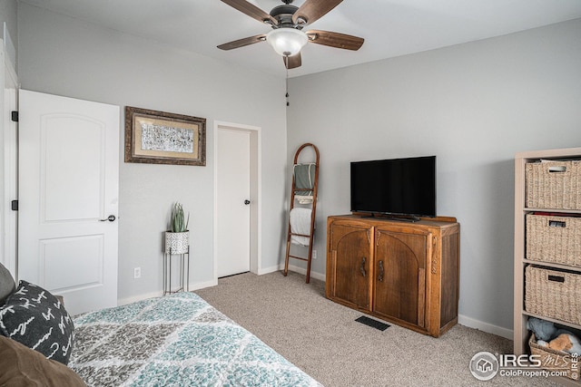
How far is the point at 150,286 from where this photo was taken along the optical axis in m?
3.34

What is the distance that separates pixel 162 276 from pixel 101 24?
257cm

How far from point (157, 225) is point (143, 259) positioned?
0.38m

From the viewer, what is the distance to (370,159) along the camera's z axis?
3.59m

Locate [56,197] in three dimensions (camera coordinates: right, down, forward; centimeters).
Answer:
(-197, 3, 266)

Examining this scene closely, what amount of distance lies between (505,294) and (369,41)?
8.42ft

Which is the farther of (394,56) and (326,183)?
(326,183)

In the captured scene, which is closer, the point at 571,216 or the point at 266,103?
the point at 571,216

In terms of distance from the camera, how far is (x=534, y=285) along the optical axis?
2.18 meters

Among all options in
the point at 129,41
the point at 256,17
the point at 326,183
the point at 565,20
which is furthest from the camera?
the point at 326,183

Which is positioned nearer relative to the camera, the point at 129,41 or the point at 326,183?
the point at 129,41

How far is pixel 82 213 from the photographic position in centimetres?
279

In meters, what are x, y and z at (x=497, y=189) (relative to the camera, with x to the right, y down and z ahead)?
(1.76, -0.03, 2.68)

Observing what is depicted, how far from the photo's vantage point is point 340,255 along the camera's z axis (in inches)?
129

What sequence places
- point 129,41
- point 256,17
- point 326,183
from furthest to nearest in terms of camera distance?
point 326,183
point 129,41
point 256,17

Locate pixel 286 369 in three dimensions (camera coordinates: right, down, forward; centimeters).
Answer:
(-1, 65, 116)

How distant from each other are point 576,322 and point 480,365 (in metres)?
0.65

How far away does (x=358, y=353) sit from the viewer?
234 centimetres

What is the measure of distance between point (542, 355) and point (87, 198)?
372 cm

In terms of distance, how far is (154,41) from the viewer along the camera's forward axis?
330cm

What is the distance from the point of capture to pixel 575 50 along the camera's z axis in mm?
2359

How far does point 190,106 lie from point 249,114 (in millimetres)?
815

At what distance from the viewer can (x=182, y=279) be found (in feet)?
11.7
